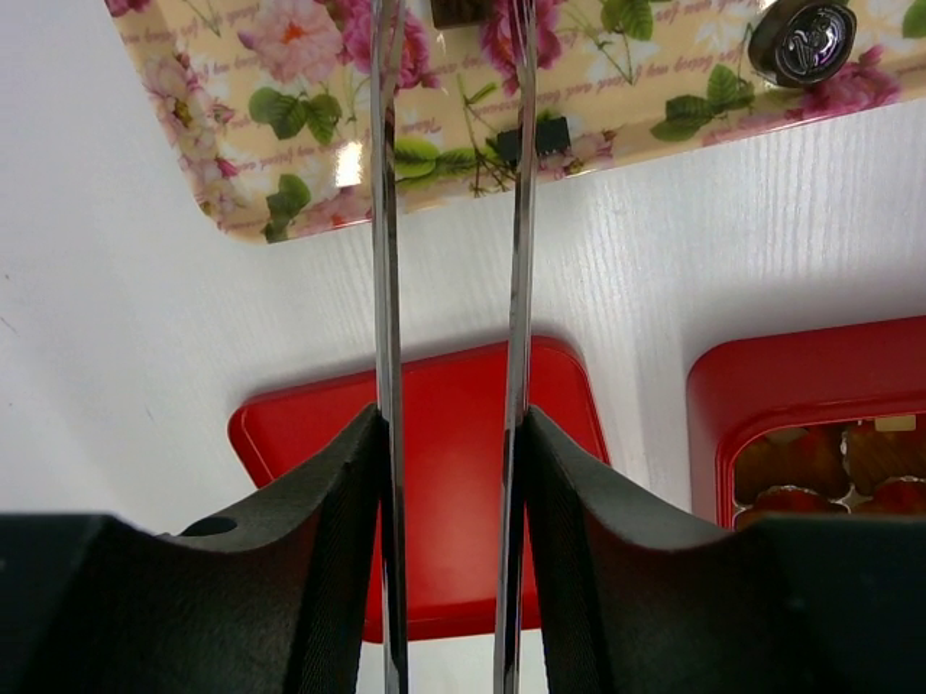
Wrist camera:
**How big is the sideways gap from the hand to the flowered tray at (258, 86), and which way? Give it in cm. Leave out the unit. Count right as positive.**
-7.4

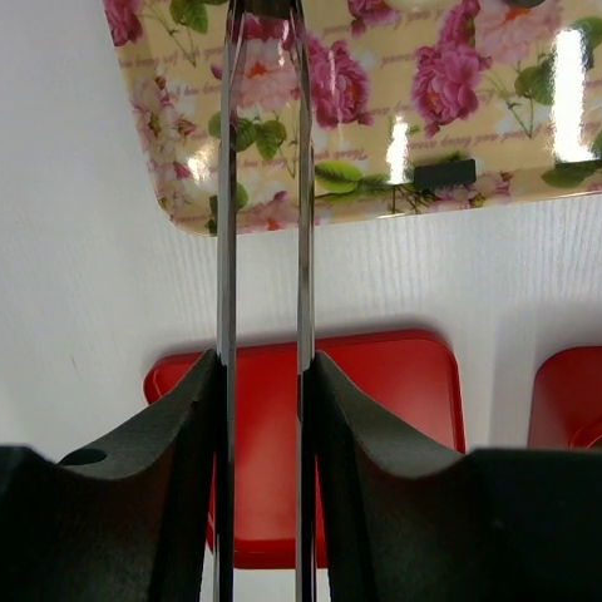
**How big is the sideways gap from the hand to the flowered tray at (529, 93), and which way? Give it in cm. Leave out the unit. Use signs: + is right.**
11.1

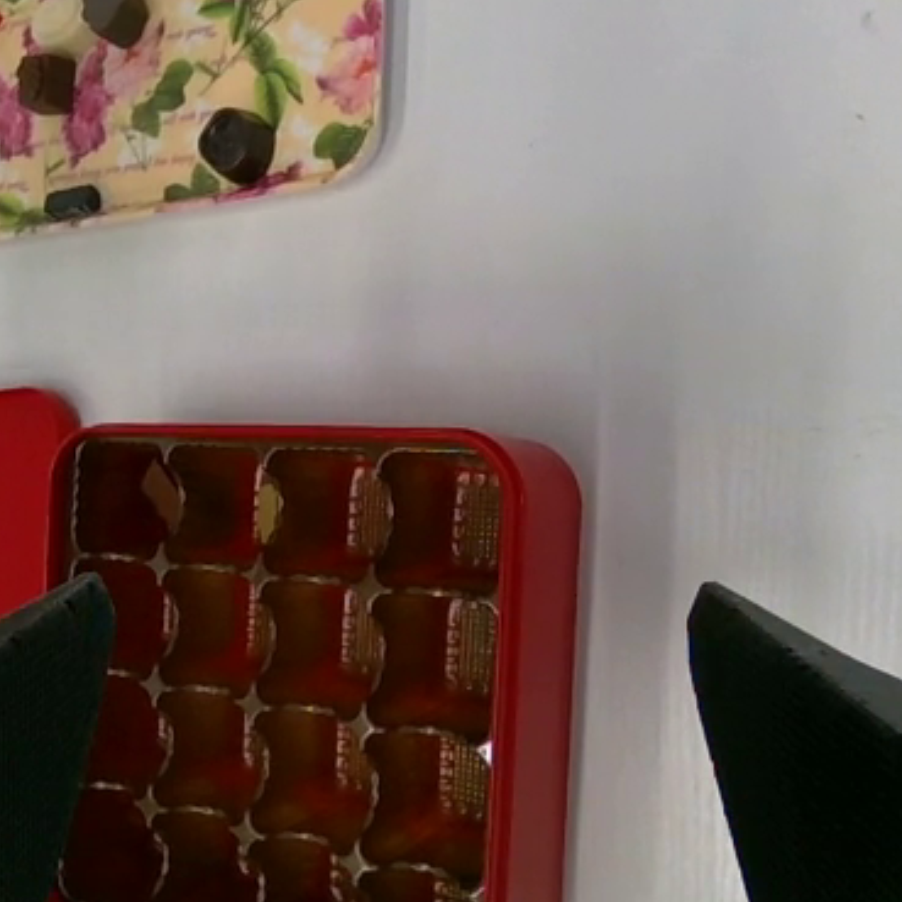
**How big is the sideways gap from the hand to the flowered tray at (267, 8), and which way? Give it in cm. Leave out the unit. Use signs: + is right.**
-5.6

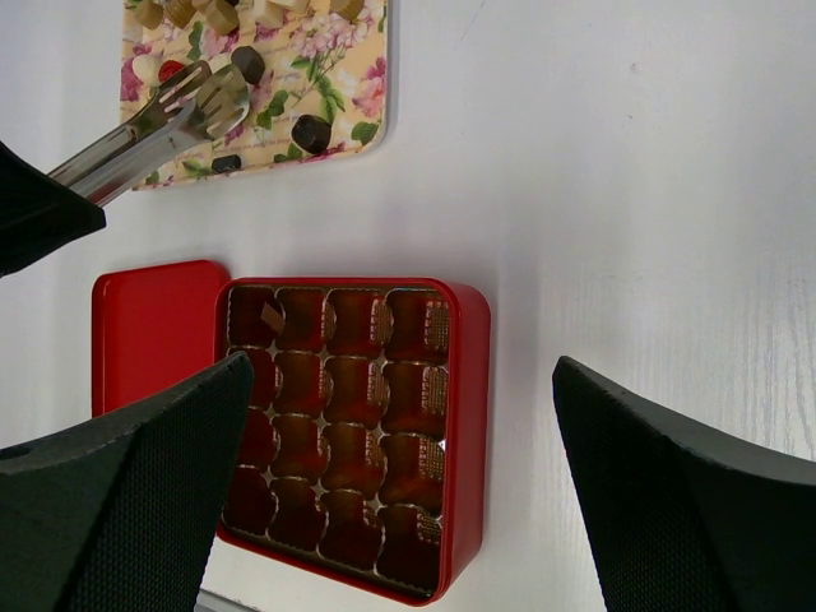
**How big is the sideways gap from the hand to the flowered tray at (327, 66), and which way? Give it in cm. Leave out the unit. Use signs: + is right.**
-6.2

